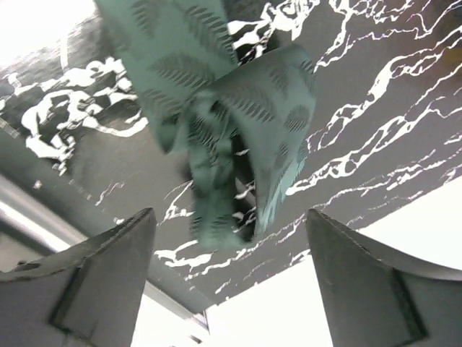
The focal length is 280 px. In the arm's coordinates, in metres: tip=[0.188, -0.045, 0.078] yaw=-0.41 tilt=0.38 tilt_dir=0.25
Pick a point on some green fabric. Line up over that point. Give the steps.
Green fabric: pixel (156, 28)
Where the gripper would land: (201, 146)
Gap right in the image ≈ -0.019 m
Gap up in the image ≈ 0.079 m
Image right, in the arm's axes = (cos(yaw), sin(yaw)) = (cos(-0.41), sin(-0.41)) = (0.917, -0.399)
Image up, in the arm's axes = (-sin(yaw), cos(yaw)) = (0.399, 0.917)
Move = gap right × image right + gap up × image up = -0.019 × (0.917, -0.399) + 0.079 × (0.399, 0.917) = (0.014, 0.080) m
Goal = tip + move = (0.188, -0.045) + (0.014, 0.080) = (0.202, 0.035) m
Length of the move = √(0.014² + 0.080²) = 0.081 m
Lined up to begin with (within 0.02 m)? 0.081 ≥ 0.02, so no
